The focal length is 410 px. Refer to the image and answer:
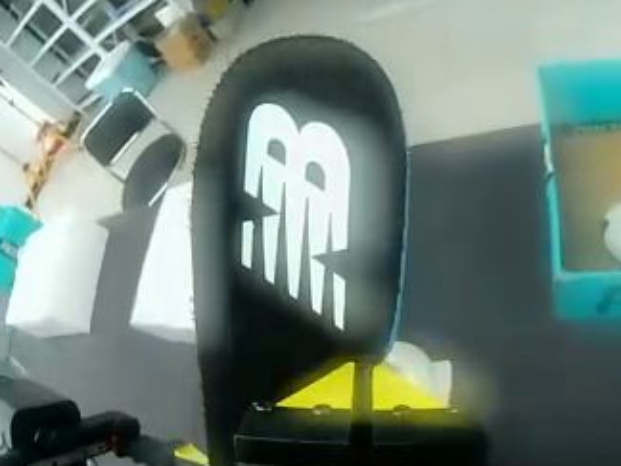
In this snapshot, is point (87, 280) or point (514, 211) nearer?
point (514, 211)

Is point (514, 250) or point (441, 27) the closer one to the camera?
point (514, 250)

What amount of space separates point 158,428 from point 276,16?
2957 millimetres

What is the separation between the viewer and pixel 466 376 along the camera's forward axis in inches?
18.09

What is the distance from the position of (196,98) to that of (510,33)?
2166 mm

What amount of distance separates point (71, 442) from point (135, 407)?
2.028ft

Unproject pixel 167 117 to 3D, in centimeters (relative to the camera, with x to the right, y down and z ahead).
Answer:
(-112.3, -86.3, 291.0)

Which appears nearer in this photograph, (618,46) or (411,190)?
(411,190)

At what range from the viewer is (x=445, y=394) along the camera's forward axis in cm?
45.5

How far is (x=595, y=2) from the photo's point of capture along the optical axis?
55.71 inches

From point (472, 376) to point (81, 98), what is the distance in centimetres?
509.0

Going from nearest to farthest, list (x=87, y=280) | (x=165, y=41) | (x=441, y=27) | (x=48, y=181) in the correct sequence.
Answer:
(x=87, y=280)
(x=441, y=27)
(x=165, y=41)
(x=48, y=181)

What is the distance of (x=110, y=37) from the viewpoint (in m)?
3.40

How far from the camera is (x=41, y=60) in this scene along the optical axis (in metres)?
3.69

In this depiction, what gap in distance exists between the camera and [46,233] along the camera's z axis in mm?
1045

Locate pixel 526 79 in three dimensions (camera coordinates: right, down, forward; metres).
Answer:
(0.910, -0.661, 1.469)

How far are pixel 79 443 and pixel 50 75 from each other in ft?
16.64

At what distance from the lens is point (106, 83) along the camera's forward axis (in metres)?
3.13

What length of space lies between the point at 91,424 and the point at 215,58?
3195mm

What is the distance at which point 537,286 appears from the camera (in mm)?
457

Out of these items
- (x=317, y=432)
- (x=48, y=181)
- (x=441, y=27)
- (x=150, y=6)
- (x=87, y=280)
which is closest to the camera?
(x=317, y=432)

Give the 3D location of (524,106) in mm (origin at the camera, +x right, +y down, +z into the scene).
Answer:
(859, -516, 1425)

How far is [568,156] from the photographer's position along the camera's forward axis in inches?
19.14
